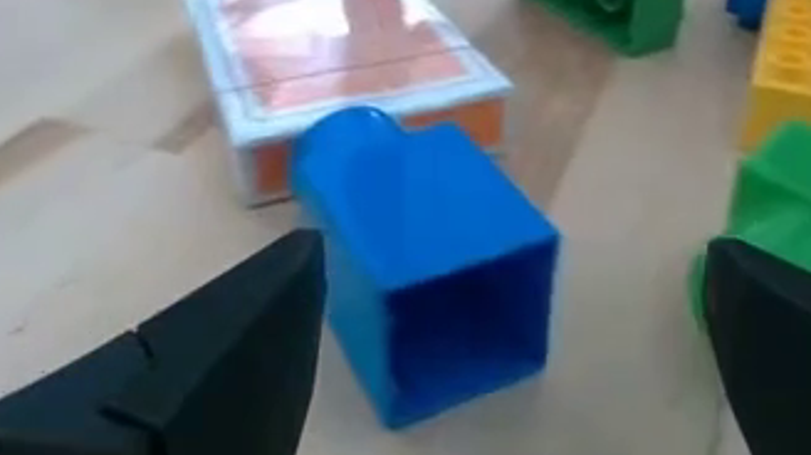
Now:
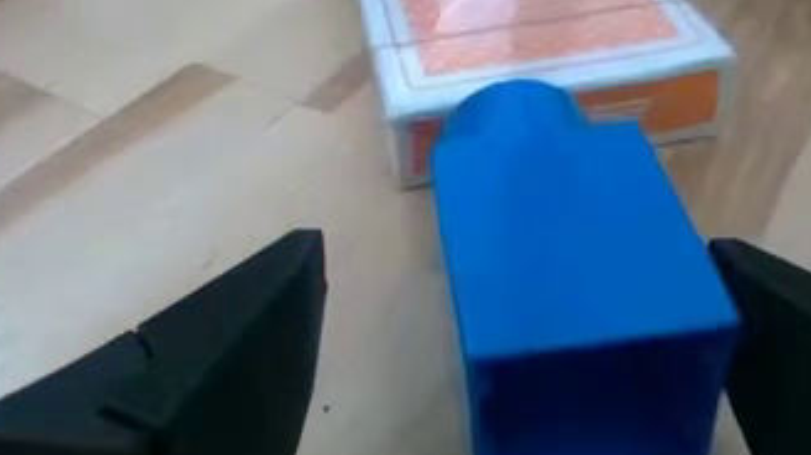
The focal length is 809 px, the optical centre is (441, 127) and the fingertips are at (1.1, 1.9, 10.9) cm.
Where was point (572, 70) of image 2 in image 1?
[390, 100]
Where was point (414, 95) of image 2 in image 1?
[258, 125]
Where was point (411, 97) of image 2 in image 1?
[256, 127]
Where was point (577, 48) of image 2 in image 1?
[392, 85]
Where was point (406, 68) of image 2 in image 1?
[248, 106]
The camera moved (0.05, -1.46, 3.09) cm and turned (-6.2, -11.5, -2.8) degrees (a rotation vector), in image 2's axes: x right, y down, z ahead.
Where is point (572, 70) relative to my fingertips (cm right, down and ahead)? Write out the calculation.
Same point in image 1: (390, 100)
Lens distortion: small
Corrected for the turn = (390, 100) rotated by (6.2, 11.5, 2.8) degrees = (557, 12)
Shift in y = 12 − 70 = -58 px
Pixels from centre = 12 − 127 = -115 px
Depth = (focal length × move down − pixels from centre × move ahead) ÷ shift = (809 × (-1.46) − (-115) × 3.09) ÷ (-58) = (-1181.14 − (-355.35)) ÷ (-58) = -825.79 ÷ (-58) = 14.2 cm
Right of the camera = (x − centre x) × depth ÷ focal length = (572 − 441) × 14.2 ÷ 809 = 2.3 cm
Down from the camera = (y − centre y) × depth ÷ focal length = (70 − 127) × 14.2 ÷ 809 = -1.0 cm
From the fingertips = (right, down, depth) − fingertips = (2.3, -1.0, 14.2) − (1.1, 1.9, 10.9) = (1.2, -2.9, 3.3) cm
If I closed now, would that point be between the fingertips? no
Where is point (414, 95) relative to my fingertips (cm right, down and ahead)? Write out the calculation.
Same point in image 1: (258, 125)
Lens distortion: small
Corrected for the turn = (258, 125) rotated by (6.2, 11.5, 2.8) degrees = (425, 33)
Shift in y = 33 − 95 = -62 px
Pixels from centre = 33 − 127 = -94 px
Depth = (focal length × move down − pixels from centre × move ahead) ÷ shift = (809 × (-1.46) − (-94) × 3.09) ÷ (-62) = (-1181.14 − (-290.46)) ÷ (-62) = -890.68 ÷ (-62) = 14.4 cm
Right of the camera = (x − centre x) × depth ÷ focal length = (414 − 441) × 14.4 ÷ 809 = -0.5 cm
Down from the camera = (y − centre y) × depth ÷ focal length = (95 − 127) × 14.4 ÷ 809 = -0.6 cm
From the fingertips = (right, down, depth) − fingertips = (-0.5, -0.6, 14.4) − (1.1, 1.9, 10.9) = (-1.6, -2.5, 3.5) cm
If I closed now, would that point be between the fingertips? no
